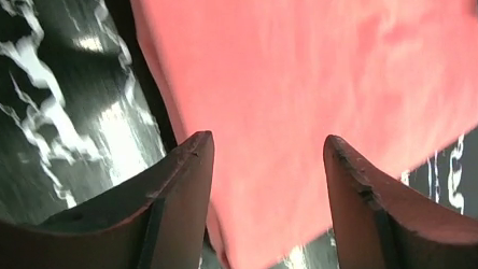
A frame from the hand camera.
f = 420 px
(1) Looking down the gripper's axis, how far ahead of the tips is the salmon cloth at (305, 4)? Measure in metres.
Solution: About 0.098 metres.
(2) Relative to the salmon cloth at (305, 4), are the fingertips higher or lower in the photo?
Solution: Lower.
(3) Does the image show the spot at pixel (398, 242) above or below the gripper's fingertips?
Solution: Below.
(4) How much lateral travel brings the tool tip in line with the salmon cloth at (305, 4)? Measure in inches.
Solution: 0.7 inches right.
